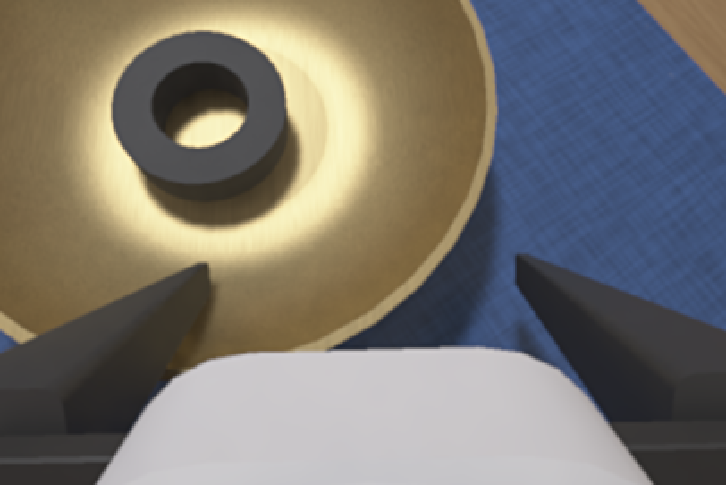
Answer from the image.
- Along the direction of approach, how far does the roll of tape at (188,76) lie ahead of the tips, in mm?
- Estimated 36 mm.
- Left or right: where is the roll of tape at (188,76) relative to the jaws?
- Confirmed: left.
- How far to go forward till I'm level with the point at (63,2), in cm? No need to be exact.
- Close to 4 cm.
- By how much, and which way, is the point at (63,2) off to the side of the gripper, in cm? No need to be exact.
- Estimate: 11 cm to the left.
